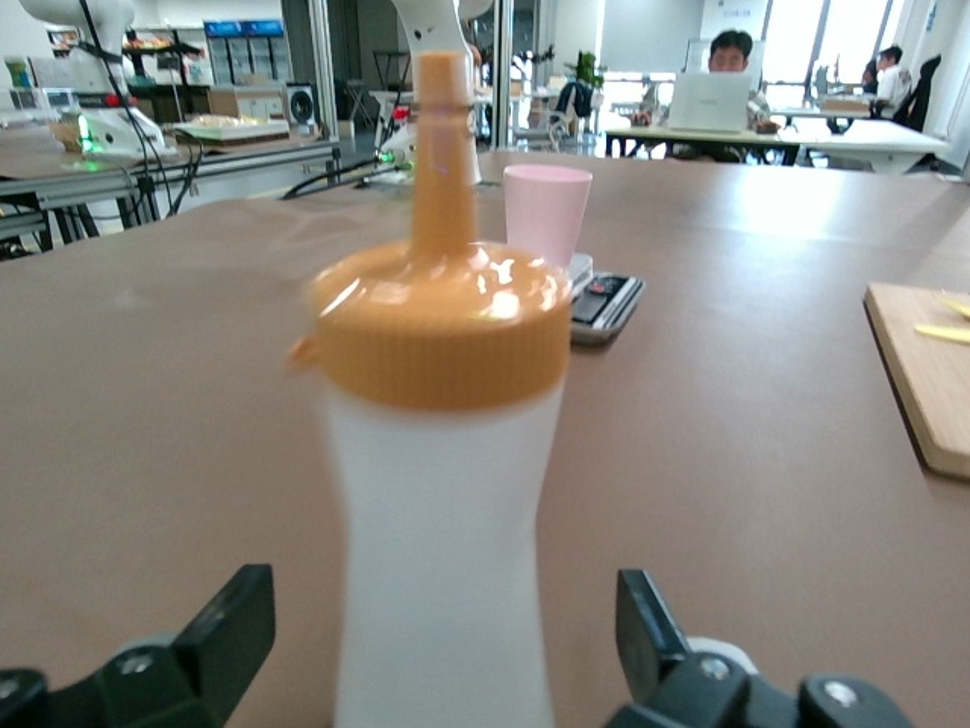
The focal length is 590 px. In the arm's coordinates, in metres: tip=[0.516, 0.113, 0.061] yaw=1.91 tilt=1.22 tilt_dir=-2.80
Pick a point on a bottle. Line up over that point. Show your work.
Bottle: pixel (440, 342)
Going straight down, the gripper lands at: (456, 724)
Gap right in the image ≈ 0.003 m
Gap up in the image ≈ -0.038 m, ignoring height (the point only appears above the landing spot because of the viewpoint)
Image right, in the arm's axes = (cos(yaw), sin(yaw)) = (cos(1.91), sin(1.91)) = (-0.333, 0.943)
Image up, in the arm's axes = (-sin(yaw), cos(yaw)) = (-0.943, -0.333)
Move = gap right × image right + gap up × image up = 0.003 × (-0.333, 0.943) + (-0.038) × (-0.943, -0.333) = (0.035, 0.015) m
New position = tip + move = (0.516, 0.113) + (0.035, 0.015) = (0.551, 0.128) m
Length of the move = √(0.035² + 0.015²) = 0.038 m
Lined up to begin with (within 0.02 m)? 0.038 ≥ 0.02, so no
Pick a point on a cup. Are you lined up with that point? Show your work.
Cup: pixel (547, 196)
Going straight down, the gripper lands at: (456, 724)
Gap right in the image ≈ 0.063 m
Gap up in the image ≈ 0.372 m
Image right, in the arm's axes = (cos(yaw), sin(yaw)) = (cos(1.91), sin(1.91)) = (-0.333, 0.943)
Image up, in the arm's axes = (-sin(yaw), cos(yaw)) = (-0.943, -0.333)
Move = gap right × image right + gap up × image up = 0.063 × (-0.333, 0.943) + 0.372 × (-0.943, -0.333) = (-0.372, -0.064) m
New position = tip + move = (0.516, 0.113) + (-0.372, -0.064) = (0.144, 0.049) m
Length of the move = √((-0.372)² + (-0.064)²) = 0.377 m
Lined up (within 0.02 m)? 0.377 ≥ 0.02, so no
